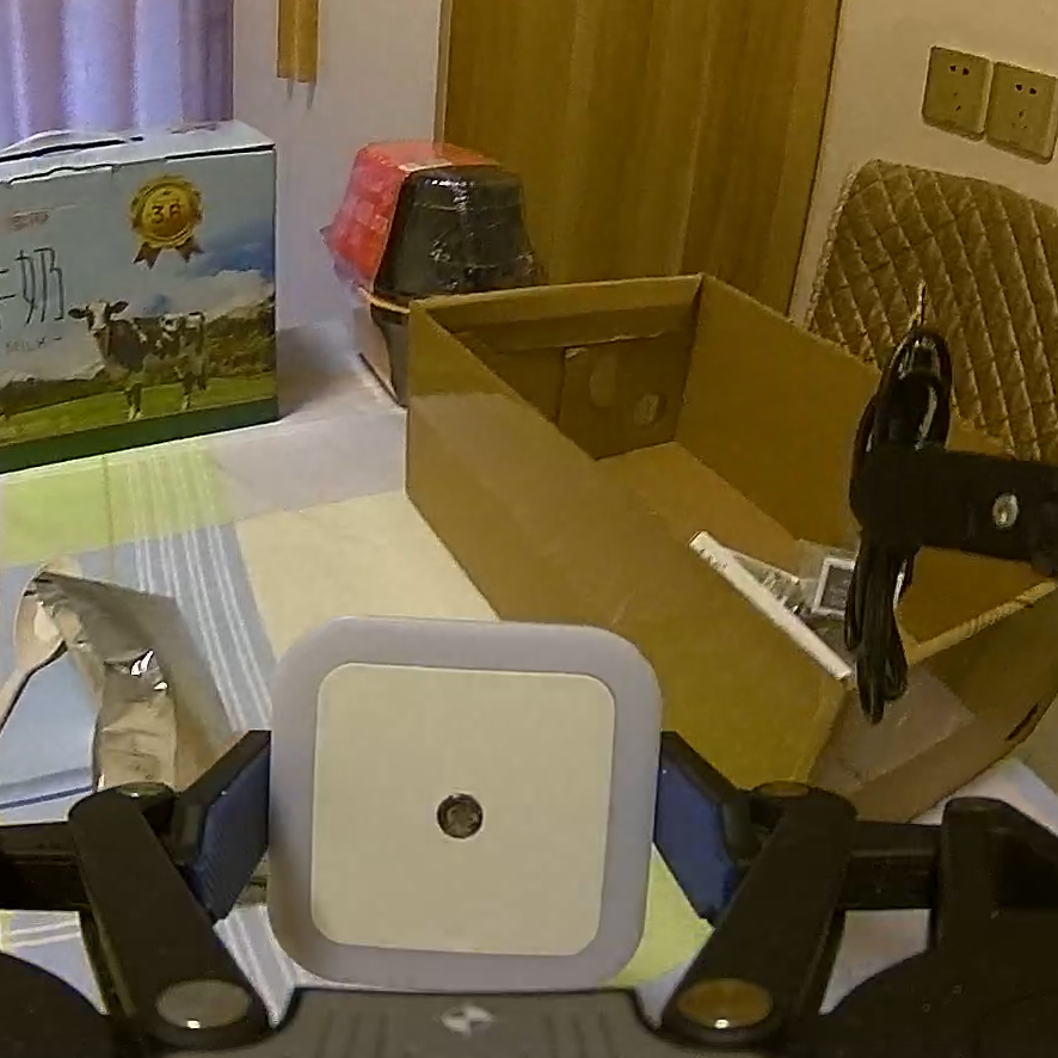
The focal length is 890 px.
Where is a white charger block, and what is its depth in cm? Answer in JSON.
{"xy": [459, 773], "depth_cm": 12.2}
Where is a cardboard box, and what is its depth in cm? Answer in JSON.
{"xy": [61, 293], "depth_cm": 50.5}
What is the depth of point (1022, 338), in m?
0.720
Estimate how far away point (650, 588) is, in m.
0.327
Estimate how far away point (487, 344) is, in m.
0.521
